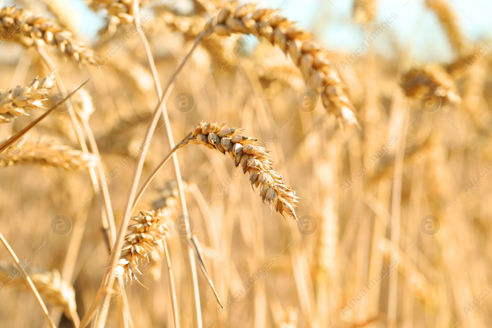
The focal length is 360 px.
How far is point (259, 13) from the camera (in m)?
0.25
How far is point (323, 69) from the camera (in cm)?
25.2
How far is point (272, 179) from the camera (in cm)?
19.2
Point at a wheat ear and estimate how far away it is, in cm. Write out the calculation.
Pixel: (241, 158)
Endpoints: (185, 137), (297, 197)
Apparent size = √((297 − 185)² + (197 − 137)²) = 127 px
Physical size ≈ 7.0 cm
Depth = focal length × physical size / apparent size = 360 × 7.0 / 127 = 19.8 cm
